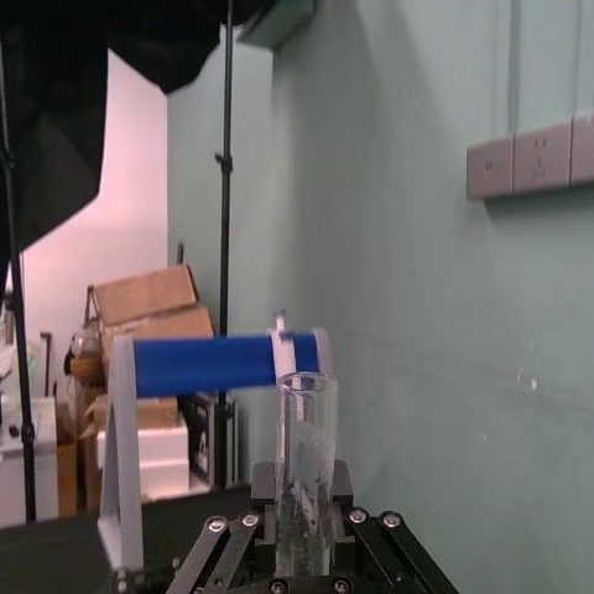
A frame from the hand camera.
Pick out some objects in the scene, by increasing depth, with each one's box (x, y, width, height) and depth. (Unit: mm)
- grey plastic stand: [98, 317, 234, 275], 522 mm
- wall power socket: [514, 119, 58, 74], 690 mm
- wall power socket: [467, 135, 47, 65], 767 mm
- white foam box: [97, 423, 92, 76], 1697 mm
- cardboard box: [85, 395, 94, 38], 1756 mm
- cardboard box: [94, 265, 104, 62], 1764 mm
- cardboard box: [103, 303, 111, 63], 1814 mm
- cardboard box: [79, 427, 22, 85], 1978 mm
- cardboard box: [57, 442, 21, 75], 2044 mm

